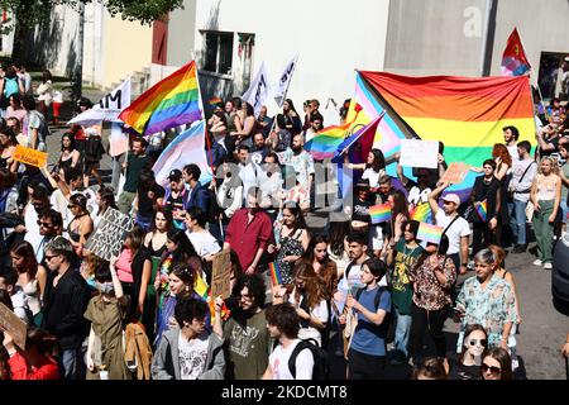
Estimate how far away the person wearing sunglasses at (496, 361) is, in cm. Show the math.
Edge pixels: (496, 346), (496, 380)
Physical span ≈ 21.9 cm
Span in the image = 380 - 346 = 34 px
Focal length ≈ 910 px
Depth = focal length · physical span / span in the image = 910 · 21.9 / 34 = 586.1 cm
